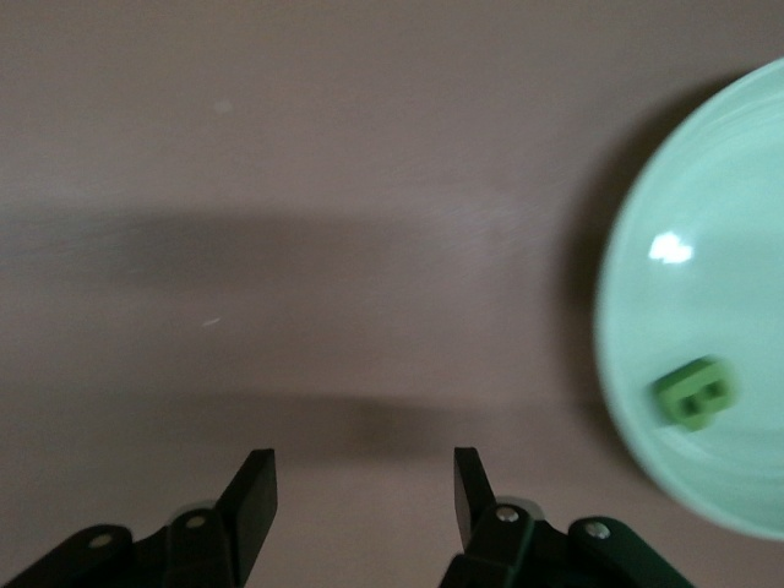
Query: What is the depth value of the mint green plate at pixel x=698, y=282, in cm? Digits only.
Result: 20.0
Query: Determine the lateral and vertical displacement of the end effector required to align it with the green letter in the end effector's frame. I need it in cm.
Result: right: 13.8, up: 1.4
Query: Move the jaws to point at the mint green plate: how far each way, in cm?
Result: right: 14.1, up: 6.1
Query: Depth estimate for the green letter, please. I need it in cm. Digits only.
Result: 20.0
